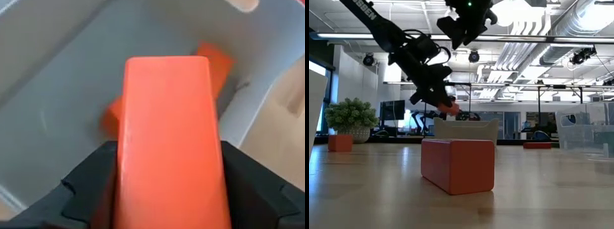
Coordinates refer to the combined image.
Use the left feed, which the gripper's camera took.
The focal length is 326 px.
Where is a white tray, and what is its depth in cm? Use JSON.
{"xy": [14, 69], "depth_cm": 19.4}
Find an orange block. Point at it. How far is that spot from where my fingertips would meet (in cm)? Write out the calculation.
Where the fingertips would meet: pixel (165, 159), depth ~ 11.0 cm
Orange block: pixel (169, 145), depth ~ 9.5 cm
Forward = object depth - fingertip depth = 9.5 - 11.0 = -1.5 cm
Right of the fingertips ~ 0.0 cm
Down from the fingertips ~ -0.7 cm
Straight-line distance = sqrt(forward**2 + right**2 + down**2) = sqrt((-1.5)**2 + 0.0**2 + (-0.7)**2) = 1.7 cm
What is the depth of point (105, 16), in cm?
25.0
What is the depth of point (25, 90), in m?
0.21
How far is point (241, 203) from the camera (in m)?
0.08
